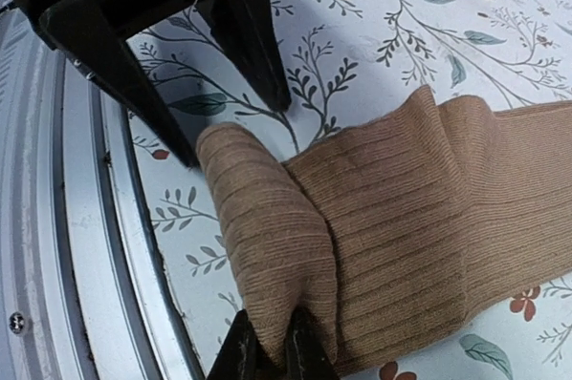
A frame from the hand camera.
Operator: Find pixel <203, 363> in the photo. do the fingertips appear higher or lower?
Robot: higher
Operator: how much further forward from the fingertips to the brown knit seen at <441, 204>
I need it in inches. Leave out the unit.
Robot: 1.0
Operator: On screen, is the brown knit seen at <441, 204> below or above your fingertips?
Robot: above
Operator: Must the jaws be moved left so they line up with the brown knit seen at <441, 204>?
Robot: no
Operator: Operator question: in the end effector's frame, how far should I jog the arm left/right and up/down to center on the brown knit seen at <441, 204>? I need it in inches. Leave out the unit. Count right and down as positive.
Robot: (2.4, -1.0)
